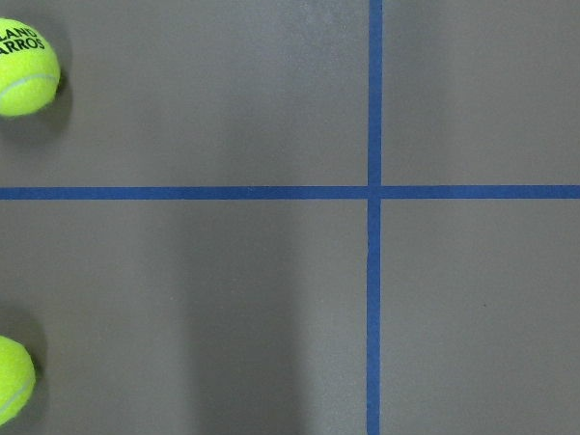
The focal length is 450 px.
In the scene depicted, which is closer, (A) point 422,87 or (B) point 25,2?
(A) point 422,87

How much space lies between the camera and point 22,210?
36.3 centimetres

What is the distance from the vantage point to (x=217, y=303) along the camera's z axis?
34.9 cm

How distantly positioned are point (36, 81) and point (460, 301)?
346mm

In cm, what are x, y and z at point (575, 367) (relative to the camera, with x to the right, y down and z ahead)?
(21.0, 11.1, 32.5)

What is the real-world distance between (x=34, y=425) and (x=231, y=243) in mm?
221

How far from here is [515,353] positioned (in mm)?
329

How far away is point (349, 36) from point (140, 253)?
23.4 centimetres

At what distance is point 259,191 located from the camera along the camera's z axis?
0.346 metres

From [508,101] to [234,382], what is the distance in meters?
0.297

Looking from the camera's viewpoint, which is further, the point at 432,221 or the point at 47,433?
the point at 47,433

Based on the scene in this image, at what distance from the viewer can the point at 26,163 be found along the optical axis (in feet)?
1.187

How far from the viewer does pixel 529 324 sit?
0.328m

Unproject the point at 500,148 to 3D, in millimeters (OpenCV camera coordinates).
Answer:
(156, -51, 328)

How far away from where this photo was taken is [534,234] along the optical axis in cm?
32.7

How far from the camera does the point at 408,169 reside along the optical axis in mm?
334

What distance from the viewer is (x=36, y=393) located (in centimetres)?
36.2

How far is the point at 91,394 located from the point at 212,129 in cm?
23.4

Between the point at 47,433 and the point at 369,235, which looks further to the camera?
the point at 47,433

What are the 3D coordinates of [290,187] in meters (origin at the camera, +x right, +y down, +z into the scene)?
(0.001, -0.023, 0.343)

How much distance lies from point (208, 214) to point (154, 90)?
0.107 meters
